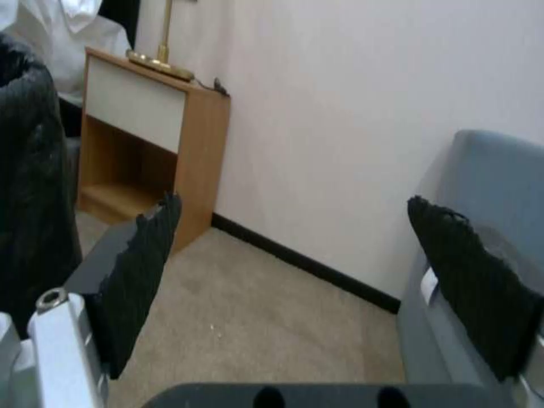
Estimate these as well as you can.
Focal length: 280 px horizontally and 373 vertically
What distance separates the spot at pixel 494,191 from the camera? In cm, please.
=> 81.8 centimeters.
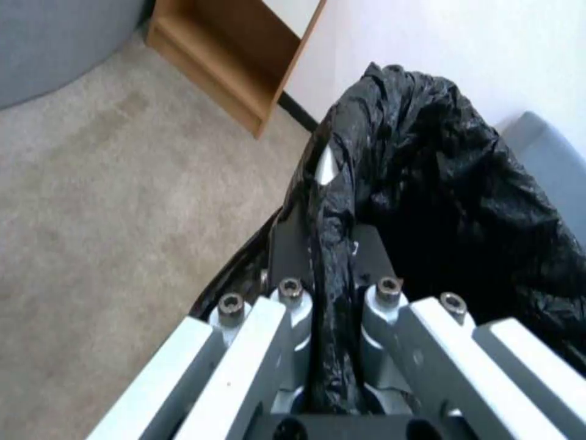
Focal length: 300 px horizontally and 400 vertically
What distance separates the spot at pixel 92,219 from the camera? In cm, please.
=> 50.5 centimeters.
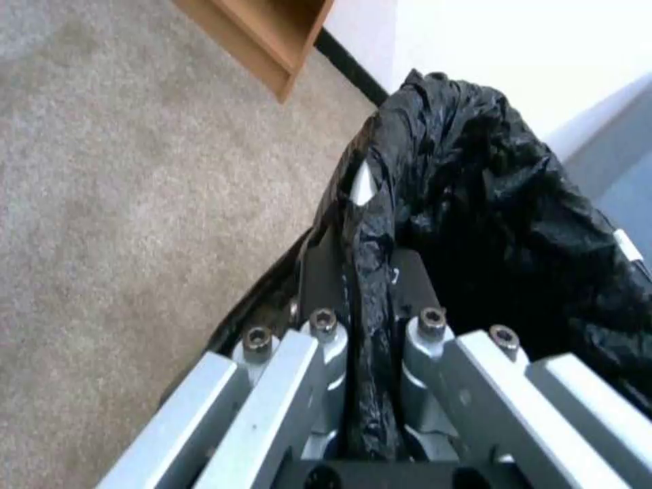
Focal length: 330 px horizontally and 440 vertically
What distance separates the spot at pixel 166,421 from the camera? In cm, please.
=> 6.3 centimeters.
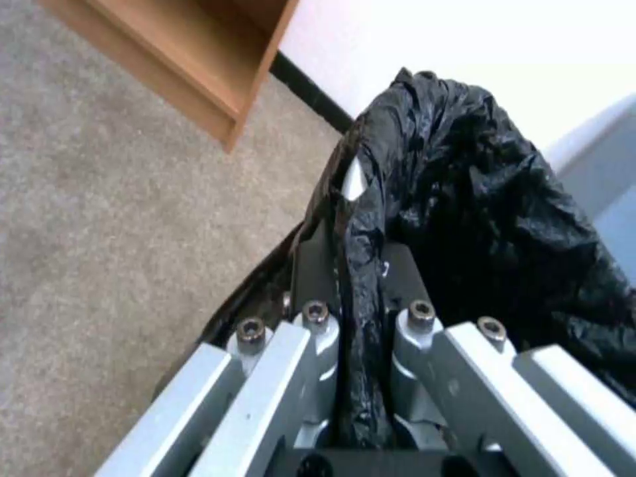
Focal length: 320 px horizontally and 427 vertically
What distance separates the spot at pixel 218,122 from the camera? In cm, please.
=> 58.5 centimeters.
